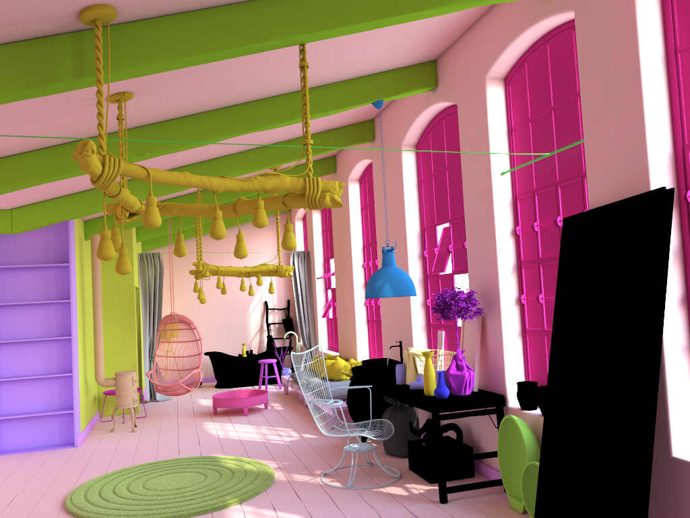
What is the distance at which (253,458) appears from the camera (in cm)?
661

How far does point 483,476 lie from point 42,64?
4.78 meters

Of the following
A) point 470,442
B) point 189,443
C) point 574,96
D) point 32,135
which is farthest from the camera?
point 189,443

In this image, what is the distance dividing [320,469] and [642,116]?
436 cm

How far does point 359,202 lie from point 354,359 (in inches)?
98.1

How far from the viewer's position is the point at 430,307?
7102 mm

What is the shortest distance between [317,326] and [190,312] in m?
3.29

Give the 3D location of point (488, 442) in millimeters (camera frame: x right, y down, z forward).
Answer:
(1312, 1612, 5449)

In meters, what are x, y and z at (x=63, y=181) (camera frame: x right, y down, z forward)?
(-3.02, -0.90, 6.40)

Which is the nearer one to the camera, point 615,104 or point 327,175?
point 615,104

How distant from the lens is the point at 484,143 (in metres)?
5.33

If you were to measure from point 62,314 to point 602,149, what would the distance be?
22.5 ft

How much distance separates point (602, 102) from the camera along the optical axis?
152 inches

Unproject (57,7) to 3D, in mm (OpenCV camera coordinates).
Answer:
(-1472, -1321, 3060)

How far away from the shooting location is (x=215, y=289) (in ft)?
44.4

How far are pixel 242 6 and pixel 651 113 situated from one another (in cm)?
253

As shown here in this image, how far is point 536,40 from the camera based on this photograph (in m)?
4.84

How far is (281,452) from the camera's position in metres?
6.81

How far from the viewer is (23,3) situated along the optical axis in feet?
9.60

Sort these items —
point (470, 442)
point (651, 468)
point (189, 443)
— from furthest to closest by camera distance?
1. point (189, 443)
2. point (470, 442)
3. point (651, 468)

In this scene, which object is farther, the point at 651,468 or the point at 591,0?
the point at 591,0

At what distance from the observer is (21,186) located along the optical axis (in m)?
5.08

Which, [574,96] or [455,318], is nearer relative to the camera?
[574,96]
